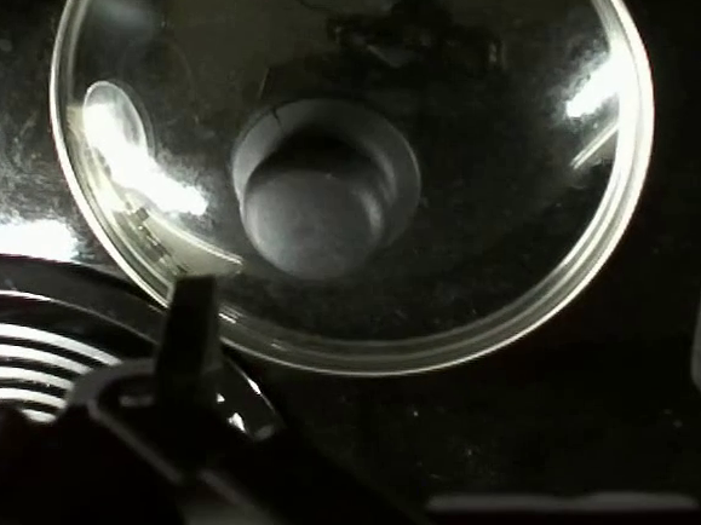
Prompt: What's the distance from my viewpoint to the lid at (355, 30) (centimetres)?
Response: Roughly 28.1cm.

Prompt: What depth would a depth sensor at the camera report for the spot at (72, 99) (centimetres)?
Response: Roughly 30.4cm.

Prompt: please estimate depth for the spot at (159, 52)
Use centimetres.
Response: Roughly 29.2cm.

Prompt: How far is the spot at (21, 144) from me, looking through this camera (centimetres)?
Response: Roughly 32.3cm.

